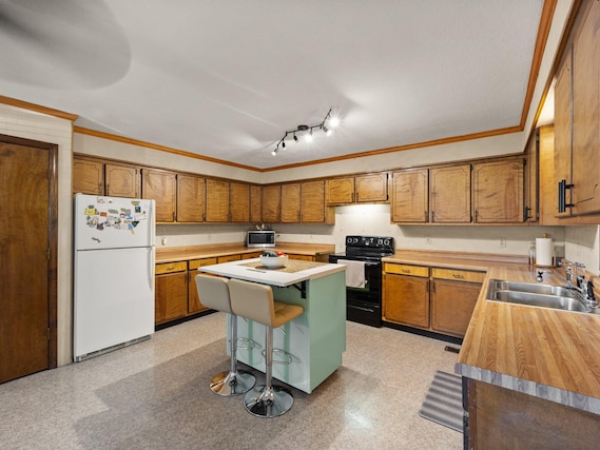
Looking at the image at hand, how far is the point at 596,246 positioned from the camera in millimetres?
2150

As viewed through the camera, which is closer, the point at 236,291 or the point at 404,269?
the point at 236,291

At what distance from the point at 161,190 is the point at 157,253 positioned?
0.94 meters

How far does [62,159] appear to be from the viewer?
9.05 ft

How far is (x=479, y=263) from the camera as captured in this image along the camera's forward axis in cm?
357

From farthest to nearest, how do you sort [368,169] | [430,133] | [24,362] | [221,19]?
[368,169] → [430,133] → [24,362] → [221,19]

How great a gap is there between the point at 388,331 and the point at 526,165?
2.46 m

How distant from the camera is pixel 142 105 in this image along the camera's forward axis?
2.66 meters

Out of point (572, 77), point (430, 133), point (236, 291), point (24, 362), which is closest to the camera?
point (572, 77)

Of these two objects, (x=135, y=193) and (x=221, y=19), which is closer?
(x=221, y=19)

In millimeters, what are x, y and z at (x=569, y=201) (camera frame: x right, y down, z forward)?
(1161, -99, 1313)

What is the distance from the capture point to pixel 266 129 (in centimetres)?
333

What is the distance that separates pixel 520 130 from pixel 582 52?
270 cm

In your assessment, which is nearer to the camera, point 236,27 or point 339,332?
point 236,27

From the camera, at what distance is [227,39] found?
1.72m

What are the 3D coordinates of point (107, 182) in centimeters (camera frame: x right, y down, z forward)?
(-236, -51, 345)

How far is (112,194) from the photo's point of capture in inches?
138

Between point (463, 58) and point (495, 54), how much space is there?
7.1 inches

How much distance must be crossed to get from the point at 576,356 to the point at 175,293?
3.85 metres

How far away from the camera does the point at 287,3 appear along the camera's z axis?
146 centimetres

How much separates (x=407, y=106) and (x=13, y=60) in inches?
121

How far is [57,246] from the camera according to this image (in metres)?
2.73

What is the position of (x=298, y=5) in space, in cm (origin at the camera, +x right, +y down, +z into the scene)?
(-1, -112, 148)
